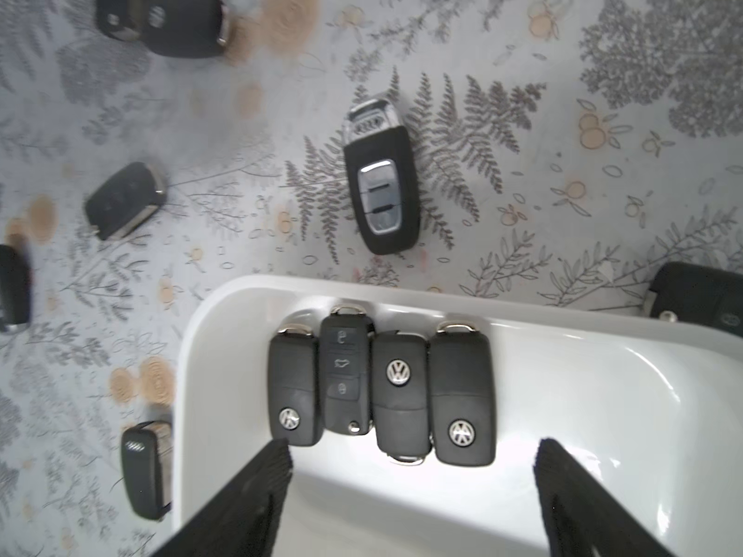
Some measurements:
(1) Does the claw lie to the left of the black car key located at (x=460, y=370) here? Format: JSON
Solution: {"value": true}
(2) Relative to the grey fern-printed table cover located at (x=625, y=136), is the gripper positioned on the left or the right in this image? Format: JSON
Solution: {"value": "left"}
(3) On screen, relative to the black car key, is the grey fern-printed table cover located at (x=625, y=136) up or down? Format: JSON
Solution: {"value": "up"}
